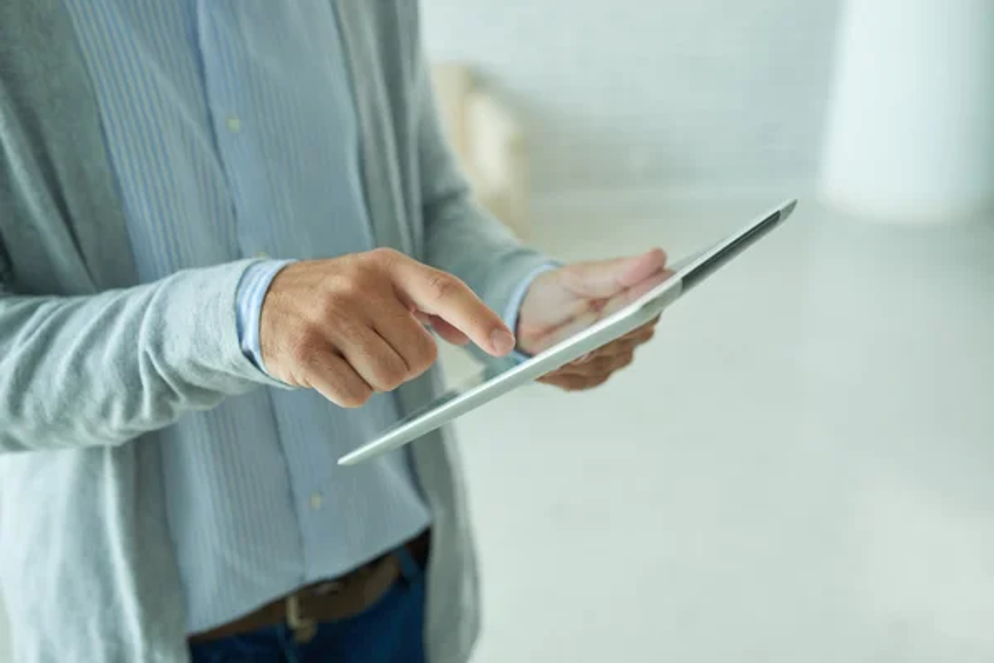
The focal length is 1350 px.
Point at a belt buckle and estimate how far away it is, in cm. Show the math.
Position in the image: (302, 620)
Endpoints: (294, 638), (330, 580)
Size in pixels = √((330 - 294)² + (638 - 580)²) = 68 px
Physical size ≈ 4.0 cm
Depth = focal length · physical size / size in pixels = 1350 · 4.0 / 68 = 79.4 cm
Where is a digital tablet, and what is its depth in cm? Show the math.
Position in the image: (574, 343)
Endpoints: (338, 463), (796, 204)
Size in pixels = √((796 - 338)² + (463 - 204)²) = 526 px
Physical size ≈ 21.4 cm
Depth = focal length · physical size / size in pixels = 1350 · 21.4 / 526 = 54.9 cm
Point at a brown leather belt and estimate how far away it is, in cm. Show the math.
Position in the image: (325, 599)
Endpoints: (191, 643), (428, 554)
Size in pixels = √((428 - 191)² + (643 - 554)²) = 253 px
Physical size ≈ 15.1 cm
Depth = focal length · physical size / size in pixels = 1350 · 15.1 / 253 = 80.6 cm
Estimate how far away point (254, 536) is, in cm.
73.9
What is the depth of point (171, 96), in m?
0.670
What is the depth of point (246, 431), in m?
0.731
